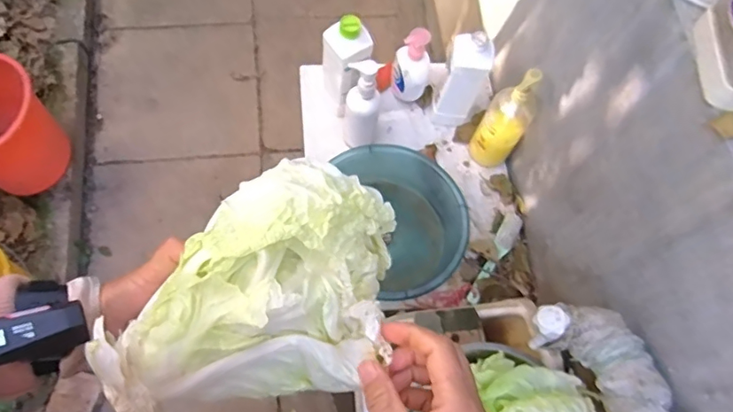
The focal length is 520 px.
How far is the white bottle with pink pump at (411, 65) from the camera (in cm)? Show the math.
Edge pixels: (413, 29), (410, 104)
Real size: about 16.0 cm
Size in the image = sqrt((413 - 410)^2 + (104 - 29)^2) = 75 px
Distance = focal length * real size / size in the image = 520 * 16.0 / 75 = 110.9 cm
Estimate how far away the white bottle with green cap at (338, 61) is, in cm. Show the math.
Edge pixels: (343, 15), (342, 114)
Real size: about 20.3 cm
Size in the image = sqrt((343 - 342)^2 + (114 - 15)^2) = 99 px
Distance = focal length * real size / size in the image = 520 * 20.3 / 99 = 106.6 cm
